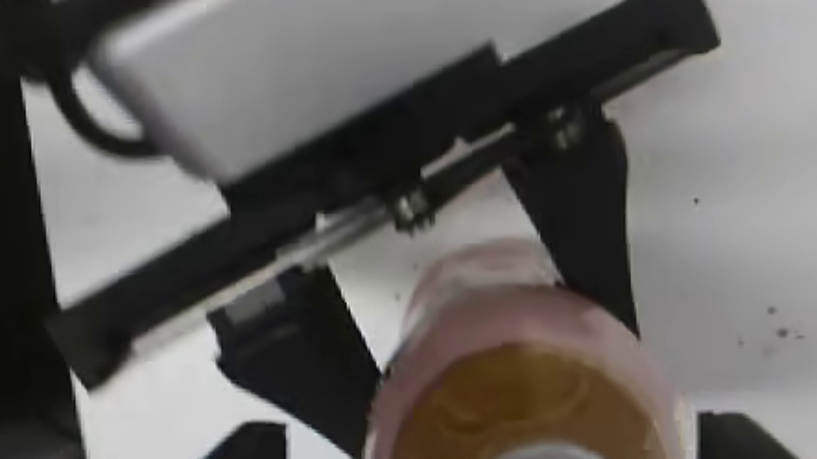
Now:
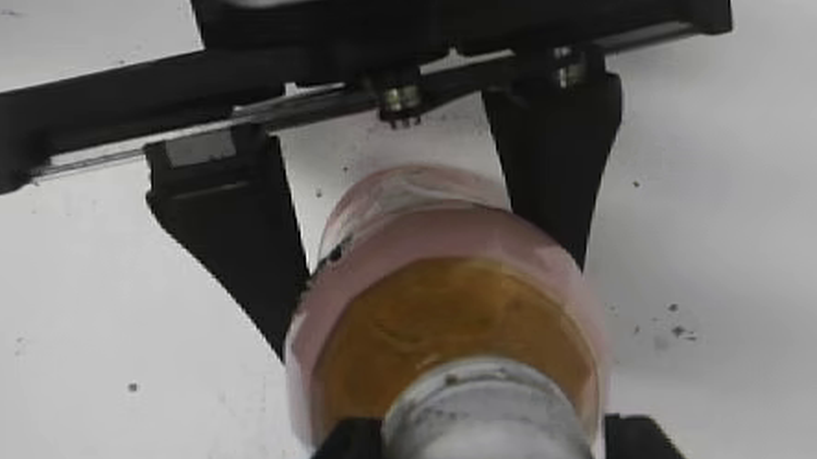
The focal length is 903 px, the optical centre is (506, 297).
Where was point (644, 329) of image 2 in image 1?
[748, 339]
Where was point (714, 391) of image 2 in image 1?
out of view
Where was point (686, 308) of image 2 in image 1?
[785, 308]
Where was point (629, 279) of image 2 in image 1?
[718, 296]
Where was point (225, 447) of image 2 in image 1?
out of view
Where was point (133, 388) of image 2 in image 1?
out of view
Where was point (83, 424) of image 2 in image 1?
out of view
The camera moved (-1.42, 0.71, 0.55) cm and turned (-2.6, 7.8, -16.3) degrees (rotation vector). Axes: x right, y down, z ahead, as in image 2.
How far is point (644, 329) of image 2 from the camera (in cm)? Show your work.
Same point in image 1: (748, 339)
Lens distortion: small
With the camera's turn undone = (748, 339) rotated by (2.6, -7.8, 16.3) degrees = (606, 345)
Shift in x = 606 - 644 = -38 px
Pixels from centre = 606 - 506 = 100 px
Depth = (focal length * move right - pixels from centre * move ahead) / shift = (903 * (-1.42) - 100 * 0.55) / (-38) = (-1282.26 - 55) / (-38) = -1337.26 / (-38) = 35.2 cm
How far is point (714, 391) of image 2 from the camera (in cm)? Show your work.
Same point in image 1: out of view, so can't triangulate
Depth: about 35.4 cm
